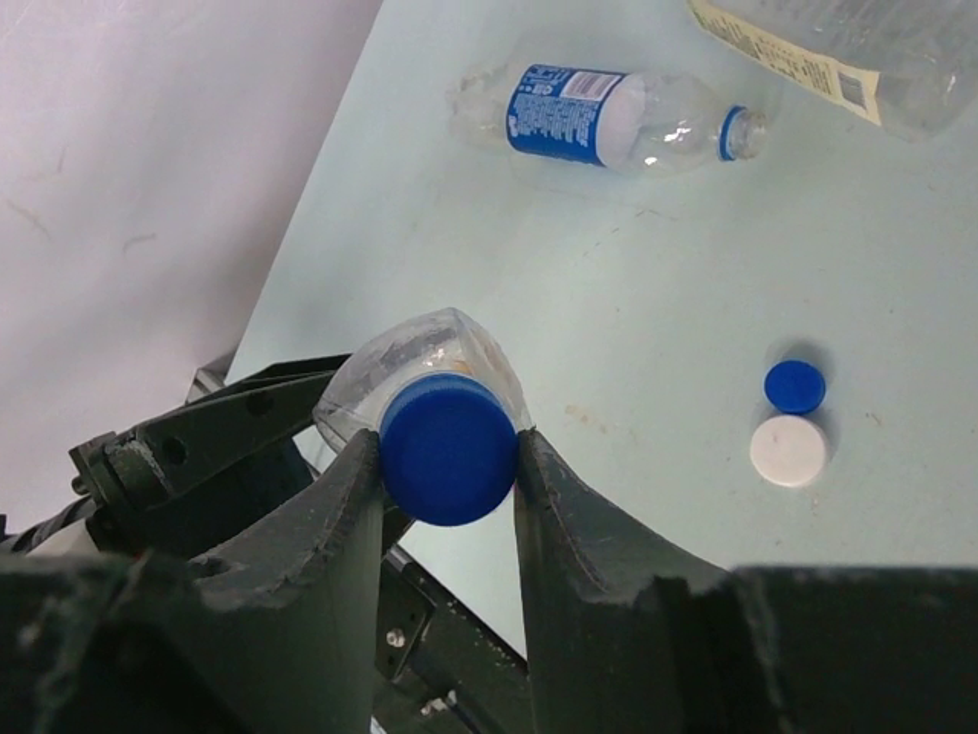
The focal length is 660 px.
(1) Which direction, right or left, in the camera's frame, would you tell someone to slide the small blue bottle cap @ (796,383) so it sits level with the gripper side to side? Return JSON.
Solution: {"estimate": "left"}
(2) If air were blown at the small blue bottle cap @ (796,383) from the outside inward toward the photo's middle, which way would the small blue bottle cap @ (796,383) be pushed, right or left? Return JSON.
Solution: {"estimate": "left"}
